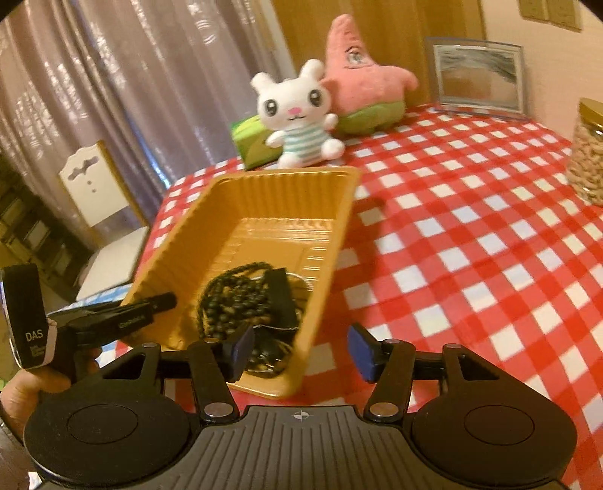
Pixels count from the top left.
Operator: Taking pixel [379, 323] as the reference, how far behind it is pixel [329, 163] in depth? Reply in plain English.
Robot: My estimate is 211 mm.
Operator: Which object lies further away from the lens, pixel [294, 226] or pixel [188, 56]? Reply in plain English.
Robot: That's pixel [188, 56].
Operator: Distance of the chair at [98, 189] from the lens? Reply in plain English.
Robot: 1091 mm.
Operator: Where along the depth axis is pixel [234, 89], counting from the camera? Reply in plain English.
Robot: 1172 mm, roughly.
